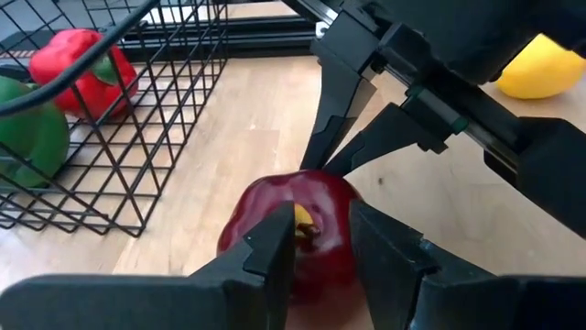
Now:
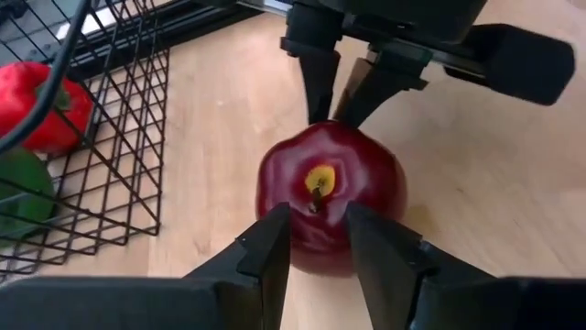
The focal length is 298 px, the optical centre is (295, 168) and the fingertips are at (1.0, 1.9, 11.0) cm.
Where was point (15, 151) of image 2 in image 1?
[46, 106]
